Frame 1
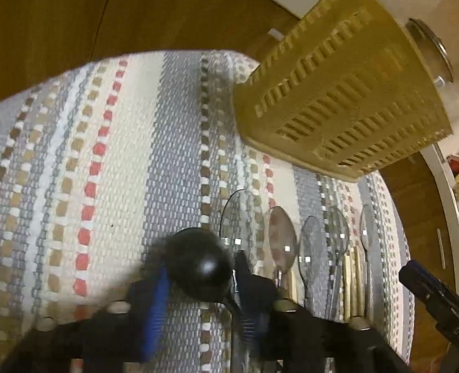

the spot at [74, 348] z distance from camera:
2 inches
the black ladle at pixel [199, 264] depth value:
4 inches
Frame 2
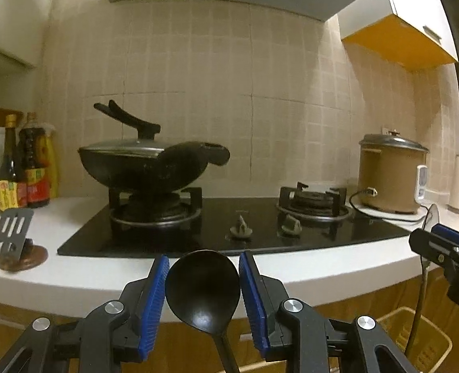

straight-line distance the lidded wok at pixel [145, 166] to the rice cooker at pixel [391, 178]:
28 inches
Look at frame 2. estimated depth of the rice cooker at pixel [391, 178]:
27 inches
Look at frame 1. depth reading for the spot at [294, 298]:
7 inches
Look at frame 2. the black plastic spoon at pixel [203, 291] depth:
4 inches
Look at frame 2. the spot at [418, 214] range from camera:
26 inches
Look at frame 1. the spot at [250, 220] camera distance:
7 inches
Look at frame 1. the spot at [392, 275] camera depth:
11 inches
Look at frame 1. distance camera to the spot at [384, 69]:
5 inches
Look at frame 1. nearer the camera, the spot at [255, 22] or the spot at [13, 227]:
the spot at [13, 227]
